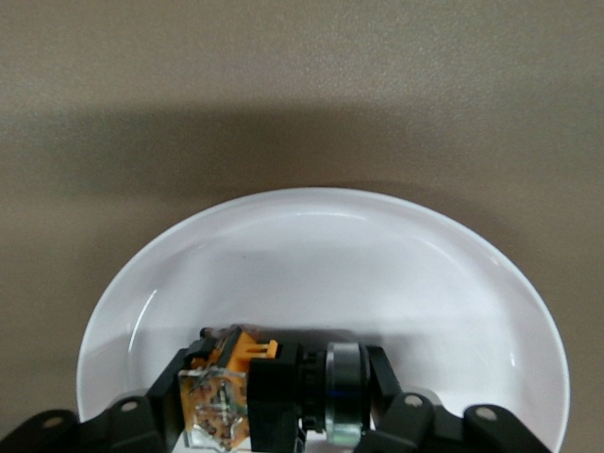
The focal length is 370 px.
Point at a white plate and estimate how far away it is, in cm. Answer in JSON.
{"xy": [374, 268], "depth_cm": 13.7}
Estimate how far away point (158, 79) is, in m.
0.124
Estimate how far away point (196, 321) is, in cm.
14.6
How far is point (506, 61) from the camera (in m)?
0.120
